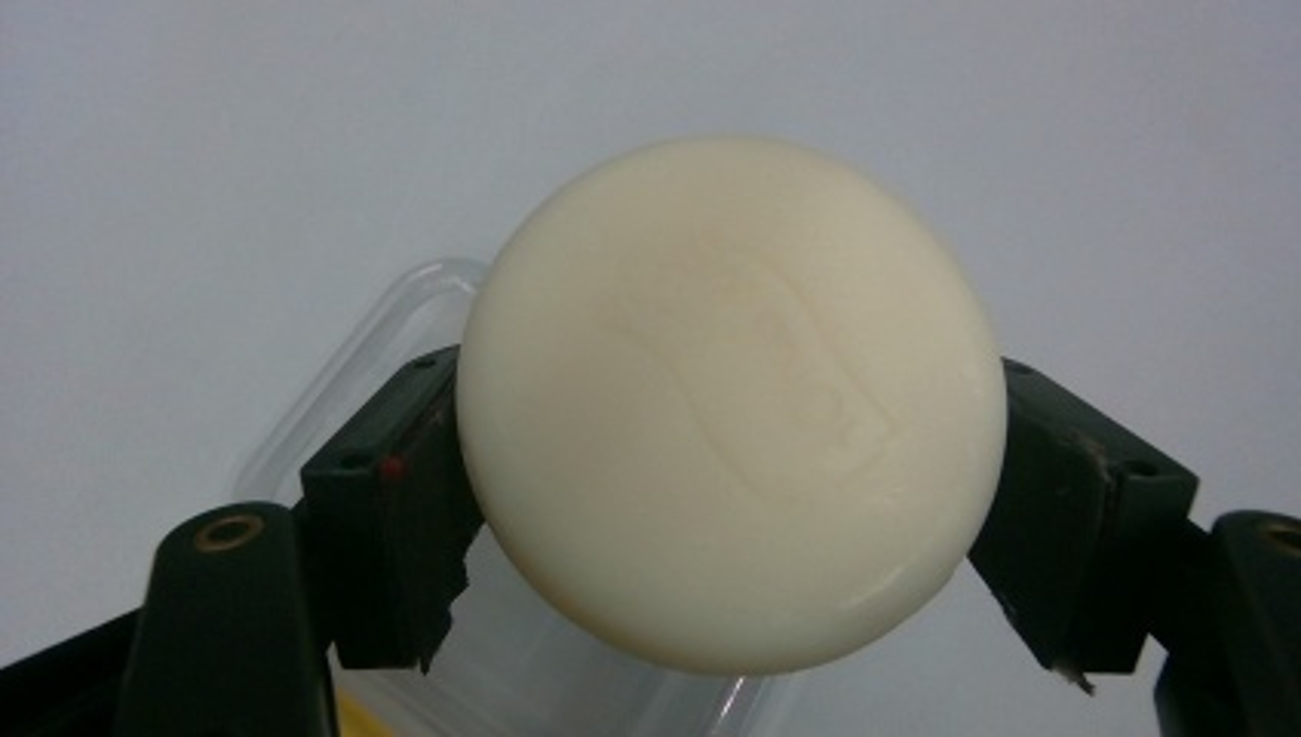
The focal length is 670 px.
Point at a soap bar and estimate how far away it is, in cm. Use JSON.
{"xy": [734, 397], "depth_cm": 6.9}
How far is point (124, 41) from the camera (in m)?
0.22
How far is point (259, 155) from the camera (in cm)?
20.8
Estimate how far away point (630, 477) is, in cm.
6.8
